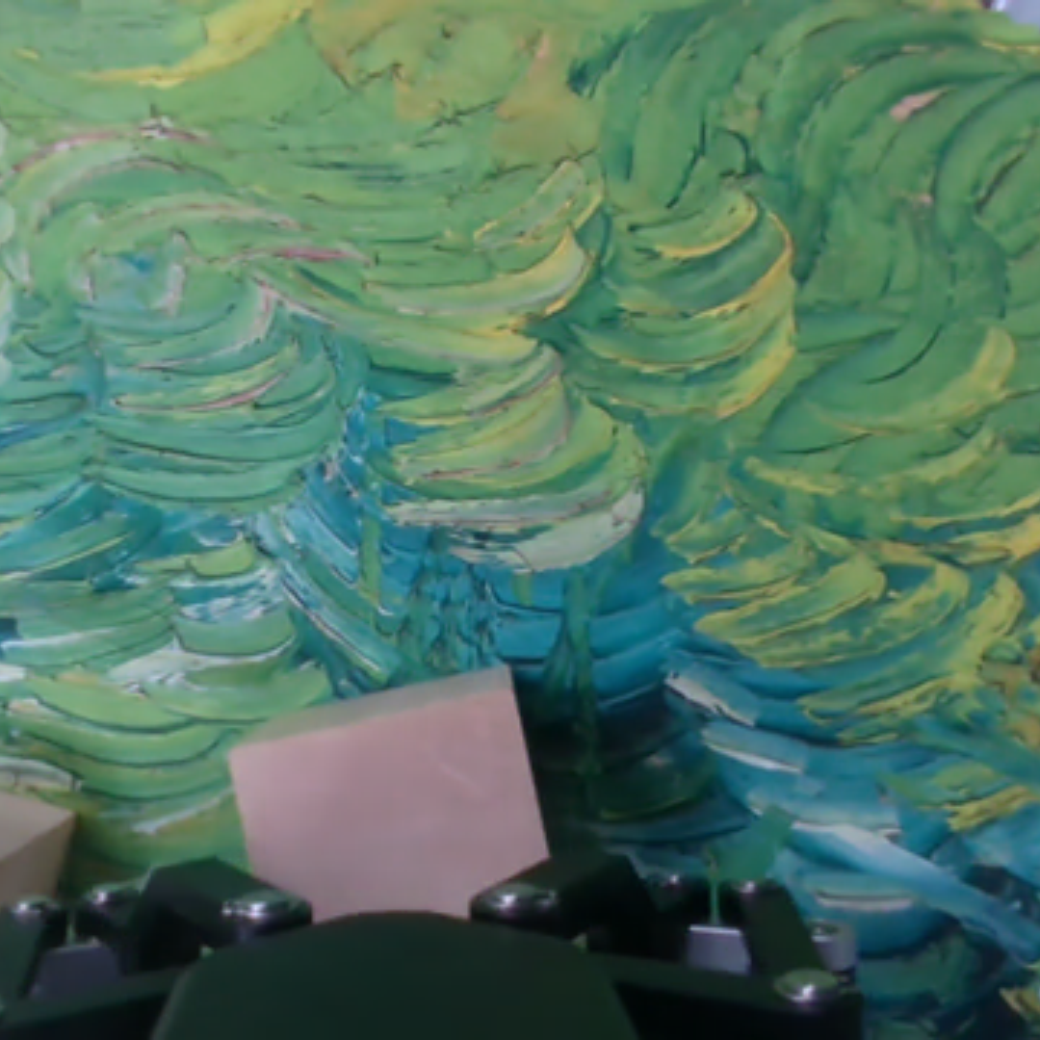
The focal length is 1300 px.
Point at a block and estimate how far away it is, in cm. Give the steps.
Location: (388, 807)
Edges: (246, 841), (531, 780)
Size in pixels = sqrt((531 - 246)^2 + (841 - 780)^2) = 291 px
Physical size ≈ 5.8 cm
Depth = focal length * physical size / size in pixels = 1300 * 5.8 / 291 = 25.9 cm
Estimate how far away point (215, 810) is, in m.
0.315
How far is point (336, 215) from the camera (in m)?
0.321
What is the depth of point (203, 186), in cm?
32.3
